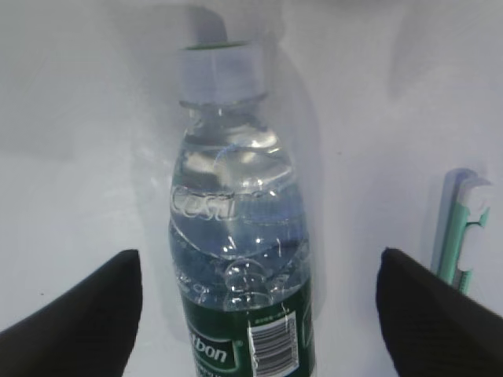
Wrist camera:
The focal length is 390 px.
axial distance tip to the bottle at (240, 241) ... 2 cm.
